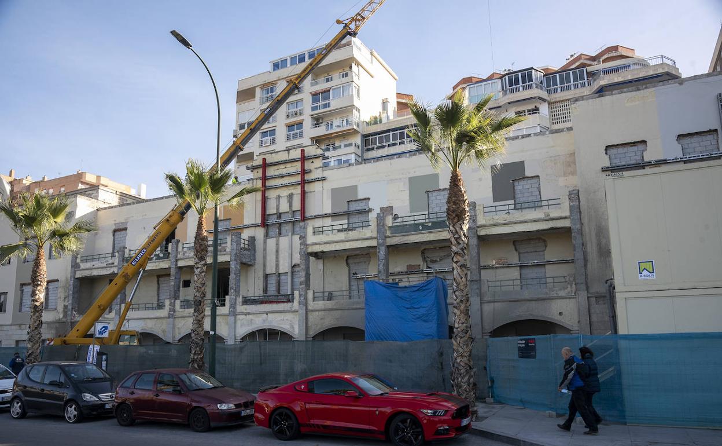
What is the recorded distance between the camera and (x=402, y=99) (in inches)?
2906

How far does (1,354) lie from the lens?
1058 inches

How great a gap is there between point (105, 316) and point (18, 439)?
2628 cm

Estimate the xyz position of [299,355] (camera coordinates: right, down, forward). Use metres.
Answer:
(-2.07, 4.46, 18.89)

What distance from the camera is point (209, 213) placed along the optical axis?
3738 cm

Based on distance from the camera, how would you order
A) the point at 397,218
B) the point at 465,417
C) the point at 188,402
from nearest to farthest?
the point at 465,417, the point at 188,402, the point at 397,218

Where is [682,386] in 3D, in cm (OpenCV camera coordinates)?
(674, 342, 1180)

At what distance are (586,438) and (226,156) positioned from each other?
2414 centimetres

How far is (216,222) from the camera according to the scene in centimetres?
1914

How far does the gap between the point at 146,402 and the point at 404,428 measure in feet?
22.4

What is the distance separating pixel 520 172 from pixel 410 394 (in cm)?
2054

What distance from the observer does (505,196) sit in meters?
29.6

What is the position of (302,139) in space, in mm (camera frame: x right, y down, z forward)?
(-5767, -8235, 55812)

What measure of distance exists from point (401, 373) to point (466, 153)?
689 cm

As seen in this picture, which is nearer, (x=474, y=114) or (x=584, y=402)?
(x=584, y=402)

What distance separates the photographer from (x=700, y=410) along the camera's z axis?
11555 millimetres

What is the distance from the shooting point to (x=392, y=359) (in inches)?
683

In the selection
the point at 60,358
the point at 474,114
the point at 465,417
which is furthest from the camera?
the point at 60,358

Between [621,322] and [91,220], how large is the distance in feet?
128

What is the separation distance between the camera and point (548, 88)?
54781mm

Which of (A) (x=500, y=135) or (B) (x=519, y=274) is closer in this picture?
(A) (x=500, y=135)

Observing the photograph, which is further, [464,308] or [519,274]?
[519,274]

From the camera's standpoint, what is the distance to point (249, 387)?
19.4 m
